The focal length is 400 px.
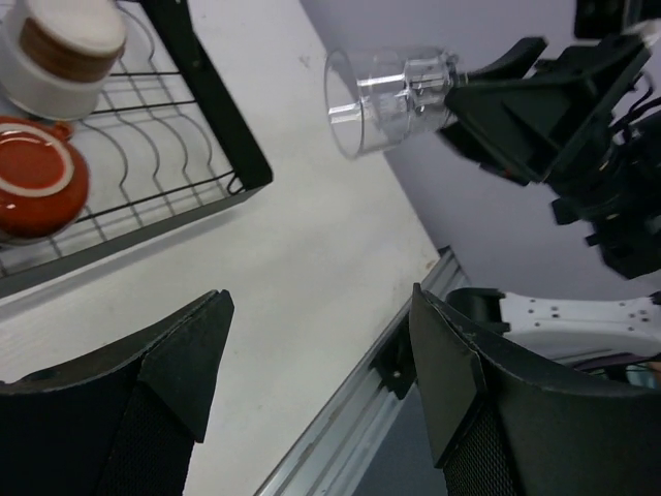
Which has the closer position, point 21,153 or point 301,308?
point 21,153

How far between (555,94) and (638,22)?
0.102 m

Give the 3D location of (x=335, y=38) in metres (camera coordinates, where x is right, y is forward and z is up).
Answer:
(-0.004, 0.818, 0.434)

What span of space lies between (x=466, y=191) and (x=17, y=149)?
28.39 inches

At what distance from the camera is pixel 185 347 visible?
108mm

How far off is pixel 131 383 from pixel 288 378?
0.379 meters

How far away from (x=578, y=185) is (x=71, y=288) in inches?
15.87

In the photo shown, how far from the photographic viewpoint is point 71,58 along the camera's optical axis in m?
0.281

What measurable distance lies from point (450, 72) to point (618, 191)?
185 millimetres

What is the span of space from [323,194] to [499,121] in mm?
402

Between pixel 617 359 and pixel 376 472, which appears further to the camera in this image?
pixel 617 359

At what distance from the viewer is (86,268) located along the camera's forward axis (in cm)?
33.2

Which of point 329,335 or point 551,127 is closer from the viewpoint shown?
point 551,127

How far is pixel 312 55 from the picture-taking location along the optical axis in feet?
2.420

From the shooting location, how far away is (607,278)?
73.6 centimetres

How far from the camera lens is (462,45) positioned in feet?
2.339

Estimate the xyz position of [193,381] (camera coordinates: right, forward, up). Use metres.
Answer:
(-0.041, 0.114, -0.037)

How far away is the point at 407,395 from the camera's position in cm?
57.9

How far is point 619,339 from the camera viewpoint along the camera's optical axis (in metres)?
0.501

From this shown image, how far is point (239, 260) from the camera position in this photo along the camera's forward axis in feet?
1.478

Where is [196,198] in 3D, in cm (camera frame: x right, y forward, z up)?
(-15.0, 42.9, 5.6)

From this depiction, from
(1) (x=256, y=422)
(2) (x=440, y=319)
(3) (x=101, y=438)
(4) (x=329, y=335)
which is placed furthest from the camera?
(4) (x=329, y=335)

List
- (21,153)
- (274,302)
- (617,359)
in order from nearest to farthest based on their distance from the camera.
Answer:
1. (21,153)
2. (274,302)
3. (617,359)
